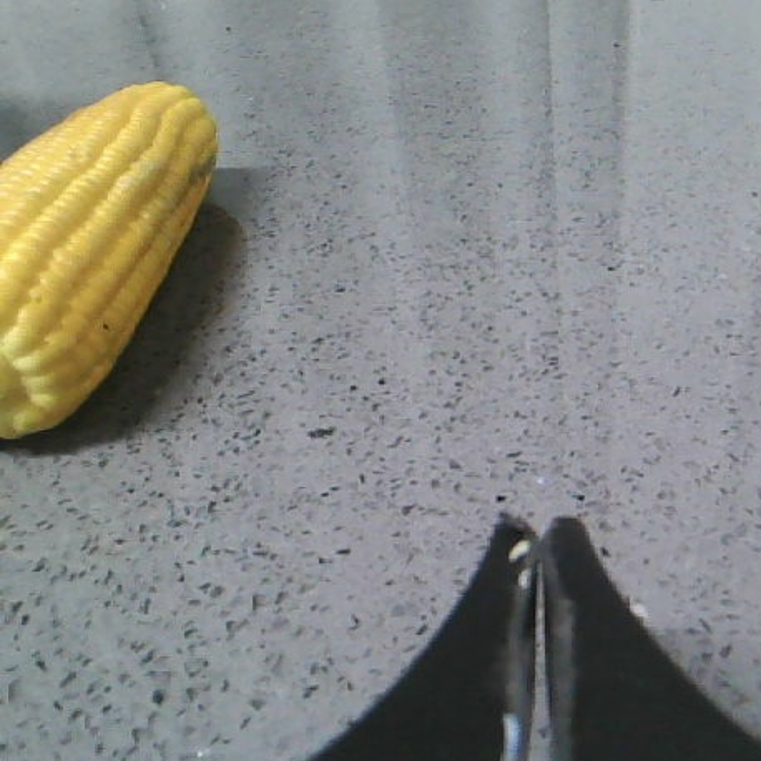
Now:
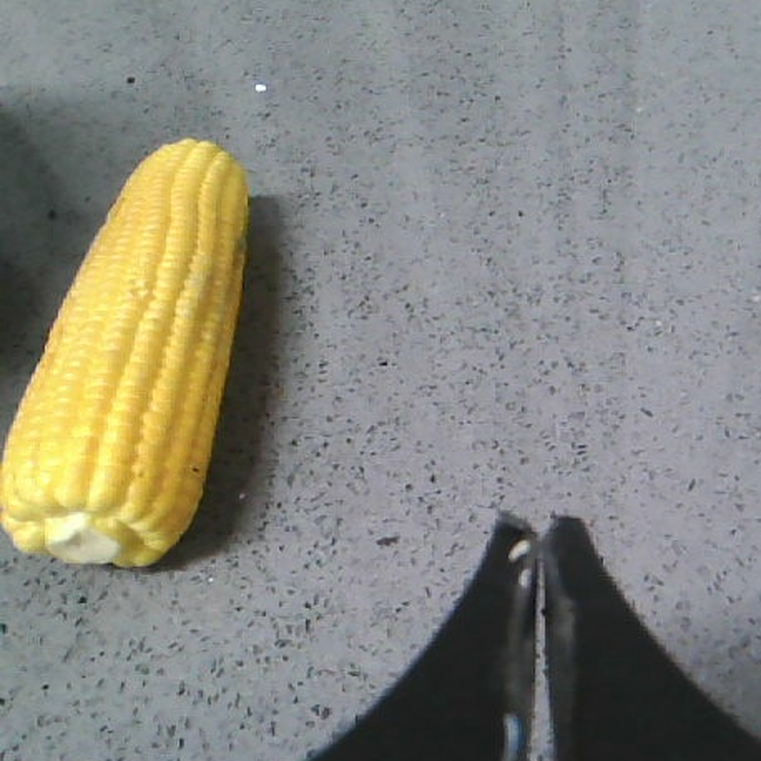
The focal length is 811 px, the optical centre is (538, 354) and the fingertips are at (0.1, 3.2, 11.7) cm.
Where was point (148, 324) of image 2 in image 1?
[82, 182]
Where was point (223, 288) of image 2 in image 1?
[173, 189]
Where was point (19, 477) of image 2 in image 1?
out of view
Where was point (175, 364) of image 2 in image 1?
[103, 222]
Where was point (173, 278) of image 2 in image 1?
[120, 158]
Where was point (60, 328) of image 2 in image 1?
out of view
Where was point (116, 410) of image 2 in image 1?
[25, 237]
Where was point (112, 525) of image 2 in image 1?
out of view
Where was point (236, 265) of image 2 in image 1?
[193, 183]
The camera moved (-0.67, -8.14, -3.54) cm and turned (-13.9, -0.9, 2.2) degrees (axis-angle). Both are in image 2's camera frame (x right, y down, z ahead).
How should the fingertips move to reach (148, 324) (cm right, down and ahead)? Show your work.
Same point in image 1: (82, 182)
Lens distortion: small
Corrected for the turn = (82, 182) rotated by (13.9, 0.9, -2.2) degrees = (51, -17)
Parallax in y = -17 - 324 = -341 px
Pixels from centre = -17 - 354 = -371 px
Depth = (focal length * move down - pixels from centre * move ahead) / parallax = (811 * (-8.14) - (-371) * (-3.54)) / (-341) = (-6601.54 - 1313.34) / (-341) = -7914.88 / (-341) = 23.2 cm
Right of the camera ~ -11.0 cm
Down from the camera ~ -0.9 cm
From the fingertips = (right, down, depth) - fingertips = (-11.0, -0.9, 23.2) - (0.1, 3.2, 11.7) = (-11.1, -4.1, 11.5) cm
Between the fingers? no
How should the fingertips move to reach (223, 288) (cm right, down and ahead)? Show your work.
Same point in image 1: (173, 189)
Lens distortion: small
Corrected for the turn = (173, 189) rotated by (13.9, 0.9, -2.2) degrees = (149, -13)
Parallax in y = -13 - 288 = -301 px
Pixels from centre = -13 - 354 = -367 px
Depth = (focal length * move down - pixels from centre * move ahead) / parallax = (811 * (-8.14) - (-367) * (-3.54)) / (-301) = (-6601.54 - 1299.18) / (-301) = -7900.72 / (-301) = 26.2 cm
Right of the camera = (x - centre x) * depth / focal length = (223 - 538) * 26.2 / 811 = -10.2 cm
Down from the camera = (y - centre y) * depth / focal length = (288 - 354) * 26.2 / 811 = -2.1 cm
From the fingertips = (right, down, depth) - fingertips = (-10.2, -2.1, 26.2) - (0.1, 3.2, 11.7) = (-10.3, -5.3, 14.5) cm
Between the fingers? no
